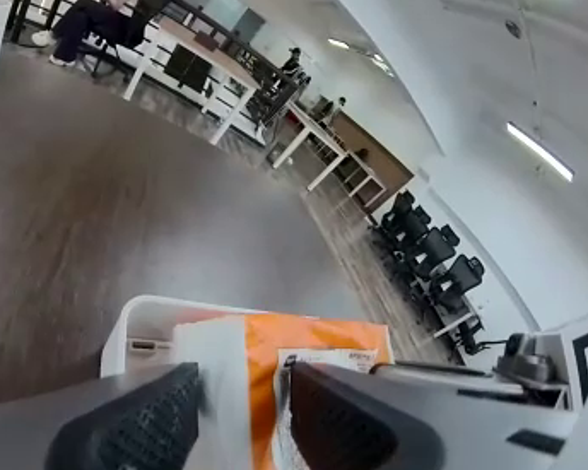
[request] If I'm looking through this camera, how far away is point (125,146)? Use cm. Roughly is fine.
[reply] 28cm
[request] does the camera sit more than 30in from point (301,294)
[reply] no
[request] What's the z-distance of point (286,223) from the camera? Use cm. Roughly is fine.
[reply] 48cm
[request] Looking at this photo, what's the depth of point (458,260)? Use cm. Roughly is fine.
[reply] 330cm
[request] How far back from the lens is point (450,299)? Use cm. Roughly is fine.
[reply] 332cm
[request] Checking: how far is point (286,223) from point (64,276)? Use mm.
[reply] 374mm
